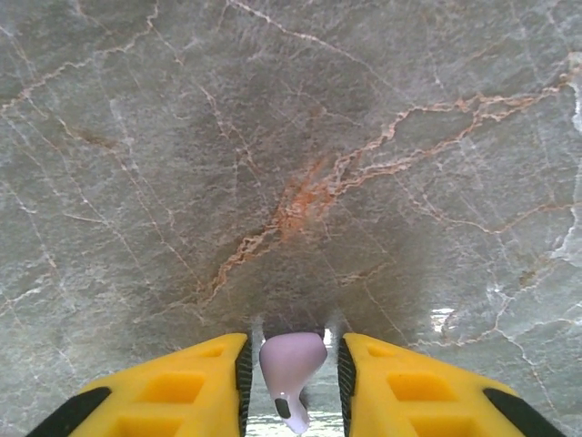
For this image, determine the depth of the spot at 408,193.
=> The camera is 80 millimeters from the spot at 408,193.
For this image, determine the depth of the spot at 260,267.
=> The camera is 86 millimeters from the spot at 260,267.
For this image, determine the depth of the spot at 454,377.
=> The camera is 67 millimeters from the spot at 454,377.
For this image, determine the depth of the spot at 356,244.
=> The camera is 84 millimeters from the spot at 356,244.
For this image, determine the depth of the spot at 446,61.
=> The camera is 72 millimeters from the spot at 446,61.
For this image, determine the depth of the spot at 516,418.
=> The camera is 56 millimeters from the spot at 516,418.
